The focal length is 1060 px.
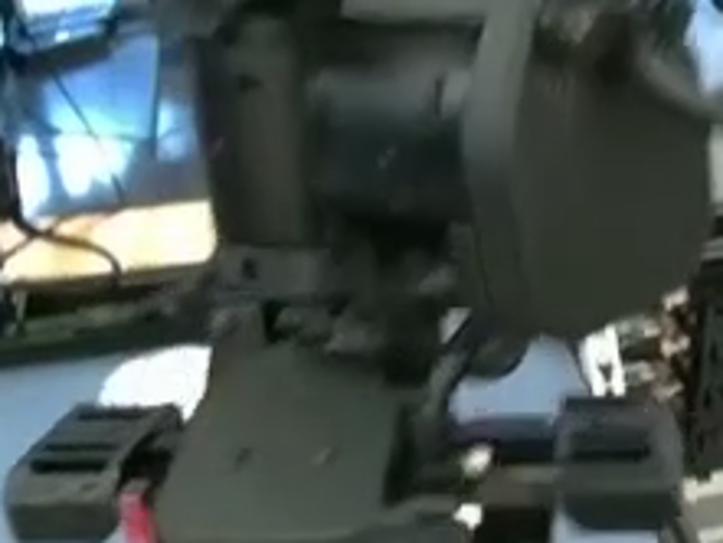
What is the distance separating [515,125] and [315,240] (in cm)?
7.6

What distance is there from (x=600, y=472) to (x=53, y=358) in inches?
19.34

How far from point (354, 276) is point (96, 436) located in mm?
88

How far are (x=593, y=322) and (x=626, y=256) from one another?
0.017m

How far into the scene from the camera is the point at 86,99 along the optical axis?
9.162ft

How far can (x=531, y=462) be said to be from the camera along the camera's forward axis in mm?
273

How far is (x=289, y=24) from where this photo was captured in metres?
0.260

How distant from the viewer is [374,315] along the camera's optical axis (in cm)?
26.8

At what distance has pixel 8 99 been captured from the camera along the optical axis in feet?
9.213

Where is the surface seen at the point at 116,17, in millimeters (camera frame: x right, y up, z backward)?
(-615, 648, -2988)

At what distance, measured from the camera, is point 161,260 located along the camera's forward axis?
2.419ft

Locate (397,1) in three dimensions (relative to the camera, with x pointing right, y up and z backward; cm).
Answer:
(0.9, 5.9, -24.5)

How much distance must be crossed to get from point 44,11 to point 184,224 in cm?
235.5

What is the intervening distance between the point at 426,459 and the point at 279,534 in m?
0.043

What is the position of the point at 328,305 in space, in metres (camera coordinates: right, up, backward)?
(-0.007, -0.009, -0.274)

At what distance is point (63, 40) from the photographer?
9.847 feet

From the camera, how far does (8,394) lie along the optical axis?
0.691 metres

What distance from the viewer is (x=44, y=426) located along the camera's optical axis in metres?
0.660
